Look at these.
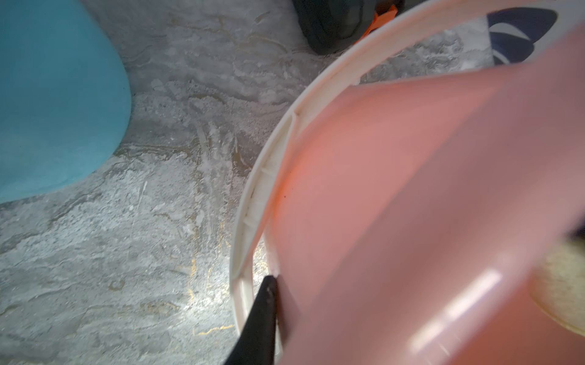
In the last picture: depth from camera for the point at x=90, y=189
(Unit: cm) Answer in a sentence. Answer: The point at x=90, y=189 lies at roughly 20.7 cm from the camera.
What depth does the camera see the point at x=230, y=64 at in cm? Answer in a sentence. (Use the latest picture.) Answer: The camera sees the point at x=230, y=64 at a depth of 24.1 cm.
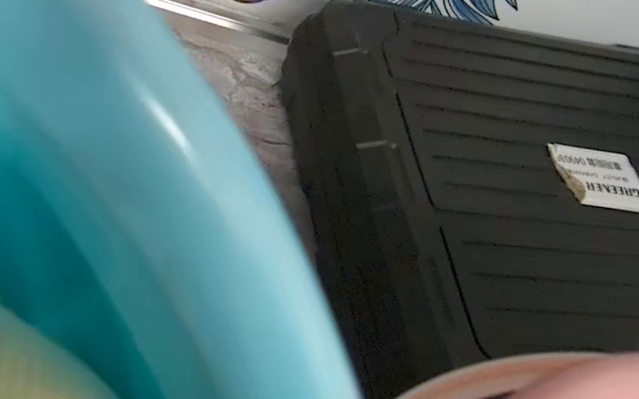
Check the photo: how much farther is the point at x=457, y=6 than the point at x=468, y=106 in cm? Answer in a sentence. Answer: Taking the point at x=468, y=106 as the reference, the point at x=457, y=6 is farther away by 10.2 cm.
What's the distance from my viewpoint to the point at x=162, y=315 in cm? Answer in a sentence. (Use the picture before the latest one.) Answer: The z-distance from the camera to the point at x=162, y=315 is 22.6 cm.
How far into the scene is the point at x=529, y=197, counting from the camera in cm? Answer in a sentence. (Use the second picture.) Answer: The range from the camera to the point at x=529, y=197 is 39.6 cm.
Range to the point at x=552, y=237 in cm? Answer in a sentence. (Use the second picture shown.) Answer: From where the picture was taken, the point at x=552, y=237 is about 38.8 cm away.
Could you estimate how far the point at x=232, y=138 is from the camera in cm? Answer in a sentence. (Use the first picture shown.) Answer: Relative to the camera, the point at x=232, y=138 sits at a depth of 24.3 cm.
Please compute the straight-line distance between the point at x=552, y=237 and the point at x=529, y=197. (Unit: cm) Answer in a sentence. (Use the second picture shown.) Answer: The distance of the point at x=552, y=237 from the point at x=529, y=197 is about 2.4 cm.
